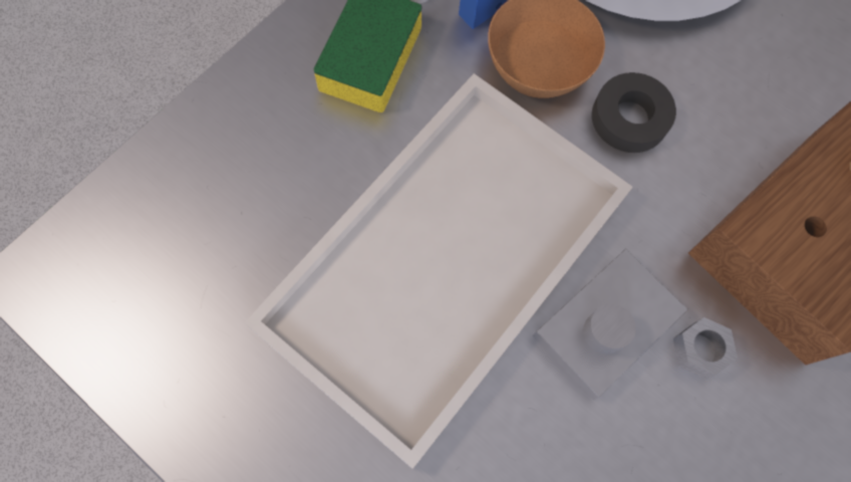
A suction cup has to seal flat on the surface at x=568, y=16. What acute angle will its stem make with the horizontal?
22°.
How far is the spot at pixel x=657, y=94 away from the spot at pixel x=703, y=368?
23.5 cm.
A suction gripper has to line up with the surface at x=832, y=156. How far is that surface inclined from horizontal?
0°.
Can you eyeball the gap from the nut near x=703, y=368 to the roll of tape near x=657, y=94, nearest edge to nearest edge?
15.3 cm.
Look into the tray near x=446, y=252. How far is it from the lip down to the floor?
1.5 cm.
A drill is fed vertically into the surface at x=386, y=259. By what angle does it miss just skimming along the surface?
90°.
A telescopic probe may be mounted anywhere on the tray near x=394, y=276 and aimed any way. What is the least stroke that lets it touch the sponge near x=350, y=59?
4.4 cm.
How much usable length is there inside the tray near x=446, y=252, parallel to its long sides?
26.5 cm.
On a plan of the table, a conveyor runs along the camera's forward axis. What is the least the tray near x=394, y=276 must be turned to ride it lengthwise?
35°.
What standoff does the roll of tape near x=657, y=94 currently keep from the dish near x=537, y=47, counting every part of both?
1.3 cm.
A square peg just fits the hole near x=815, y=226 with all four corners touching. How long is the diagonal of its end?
1.7 cm.
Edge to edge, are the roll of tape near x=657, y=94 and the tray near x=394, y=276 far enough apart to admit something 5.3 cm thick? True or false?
False.
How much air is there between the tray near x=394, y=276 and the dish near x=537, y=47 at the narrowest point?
1.4 cm.
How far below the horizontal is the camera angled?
71°.
